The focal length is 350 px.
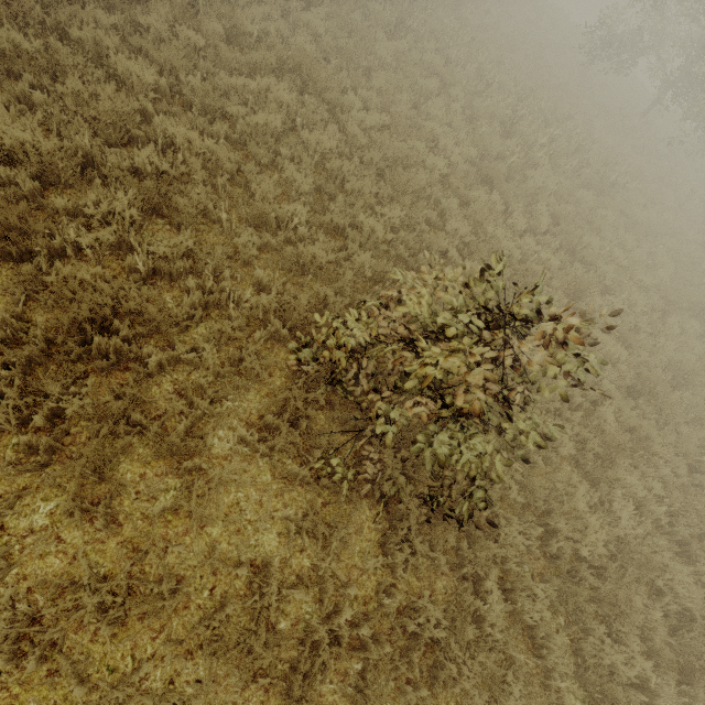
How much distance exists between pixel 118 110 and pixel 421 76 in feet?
29.2

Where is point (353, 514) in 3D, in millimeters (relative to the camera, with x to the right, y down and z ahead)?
(6, 1901, 4125)

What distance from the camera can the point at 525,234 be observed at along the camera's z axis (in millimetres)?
8641

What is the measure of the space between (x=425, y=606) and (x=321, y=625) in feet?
3.70

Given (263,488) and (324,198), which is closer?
(263,488)

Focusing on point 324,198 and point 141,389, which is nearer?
point 141,389

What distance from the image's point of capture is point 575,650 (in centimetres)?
435

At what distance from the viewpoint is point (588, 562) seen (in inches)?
191

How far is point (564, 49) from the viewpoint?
2139cm

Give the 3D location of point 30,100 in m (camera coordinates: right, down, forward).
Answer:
(-4.56, -3.56, 4.98)

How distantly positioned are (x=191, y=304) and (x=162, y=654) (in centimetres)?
345

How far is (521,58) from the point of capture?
16.4m

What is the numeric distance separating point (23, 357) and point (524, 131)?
13712 mm

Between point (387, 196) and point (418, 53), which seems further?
point (418, 53)

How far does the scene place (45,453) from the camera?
315 cm

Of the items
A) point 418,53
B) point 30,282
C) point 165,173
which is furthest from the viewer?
point 418,53

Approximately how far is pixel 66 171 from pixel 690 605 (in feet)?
33.9

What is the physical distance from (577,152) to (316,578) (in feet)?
48.1

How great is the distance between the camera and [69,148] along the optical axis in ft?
15.3

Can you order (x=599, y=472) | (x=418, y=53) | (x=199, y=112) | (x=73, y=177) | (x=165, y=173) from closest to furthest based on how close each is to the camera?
(x=73, y=177) < (x=165, y=173) < (x=599, y=472) < (x=199, y=112) < (x=418, y=53)

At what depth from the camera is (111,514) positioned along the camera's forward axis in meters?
3.28

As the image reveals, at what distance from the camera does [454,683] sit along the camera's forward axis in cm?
330

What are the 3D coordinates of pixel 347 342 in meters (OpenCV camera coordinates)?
(-0.05, -0.10, 3.44)
